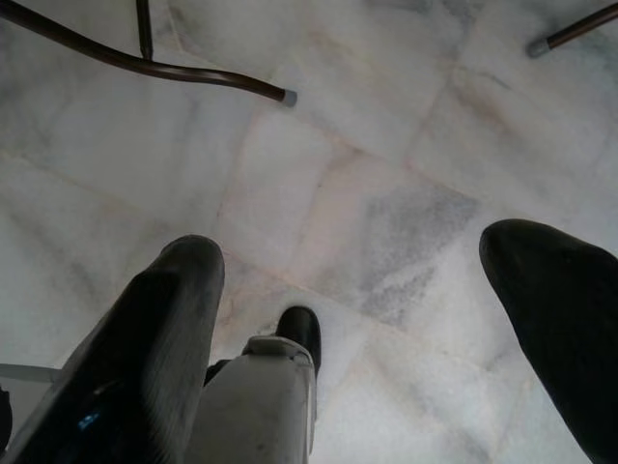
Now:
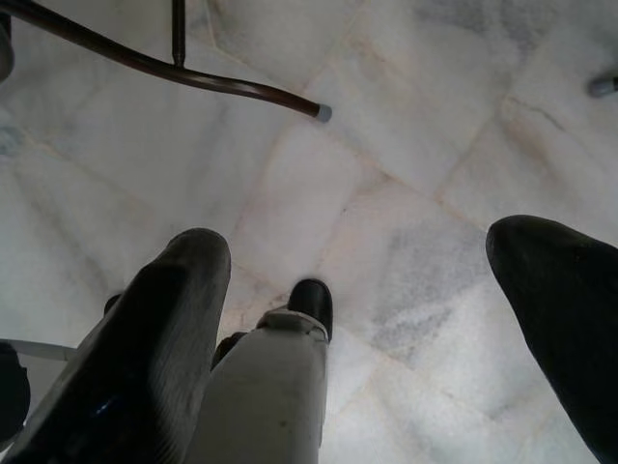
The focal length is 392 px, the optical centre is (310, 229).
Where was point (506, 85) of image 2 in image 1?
[454, 56]
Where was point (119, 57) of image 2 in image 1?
[89, 50]
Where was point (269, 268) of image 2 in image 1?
[254, 250]
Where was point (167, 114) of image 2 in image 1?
[140, 116]
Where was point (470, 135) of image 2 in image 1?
[428, 104]
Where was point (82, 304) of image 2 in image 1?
[69, 311]
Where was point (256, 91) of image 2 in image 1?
[224, 78]
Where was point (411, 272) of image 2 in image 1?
[391, 236]
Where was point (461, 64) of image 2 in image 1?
[410, 41]
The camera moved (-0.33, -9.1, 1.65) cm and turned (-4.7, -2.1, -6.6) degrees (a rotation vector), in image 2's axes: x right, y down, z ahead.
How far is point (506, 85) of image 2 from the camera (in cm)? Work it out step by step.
Same point in image 1: (454, 56)
Lens distortion: small
Without the rotation = (454, 56) rotated by (4.7, 2.1, 6.6) degrees = (499, 33)
Disparity in y = 33 − 85 = -52 px
Pixels from centre = 33 − 229 = -196 px
Depth = (focal length × move down − pixels from centre × move ahead) ÷ disparity = (392 × (-9.1) − (-196) × 1.65) ÷ (-52) = (-3567.2 − (-323.4)) ÷ (-52) = -3243.8 ÷ (-52) = 62.4 cm
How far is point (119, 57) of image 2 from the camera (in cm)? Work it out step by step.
Same point in image 1: (89, 50)
Lens distortion: small
Without the rotation = (89, 50) rotated by (4.7, 2.1, 6.6) degrees = (122, -11)
Disparity in y = -11 − 57 = -68 px
Pixels from centre = -11 − 229 = -240 px
Depth = (focal length × move down − pixels from centre × move ahead) ÷ disparity = (392 × (-9.1) − (-240) × 1.65) ÷ (-68) = (-3567.2 − (-396)) ÷ (-68) = -3171.2 ÷ (-68) = 46.6 cm
